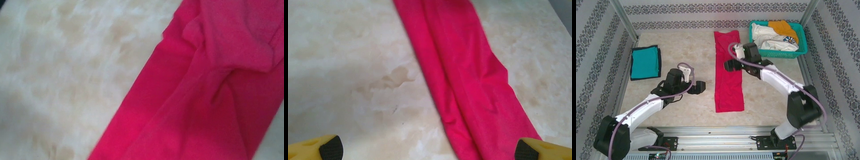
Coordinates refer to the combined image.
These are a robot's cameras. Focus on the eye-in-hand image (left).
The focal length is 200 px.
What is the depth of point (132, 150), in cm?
24.4
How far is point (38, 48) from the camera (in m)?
0.363
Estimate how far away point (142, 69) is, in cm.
29.3
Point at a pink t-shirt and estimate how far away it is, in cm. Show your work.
Position in the image: (203, 109)
Edges: (135, 80), (254, 152)
Size in pixels = √((254 - 135)² + (152 - 80)²) = 139 px
True size ≈ 16.7 cm
Depth = focal length · true size / size in pixels = 200 · 16.7 / 139 = 24.0 cm
